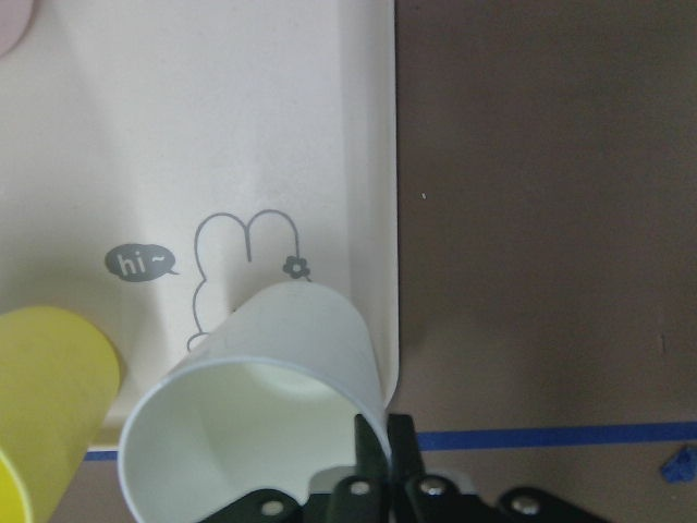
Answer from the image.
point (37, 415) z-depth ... 0.150 meters
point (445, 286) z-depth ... 0.210 meters
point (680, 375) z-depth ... 0.222 meters
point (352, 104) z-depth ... 0.186 meters
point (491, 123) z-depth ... 0.191 meters
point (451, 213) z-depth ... 0.201 meters
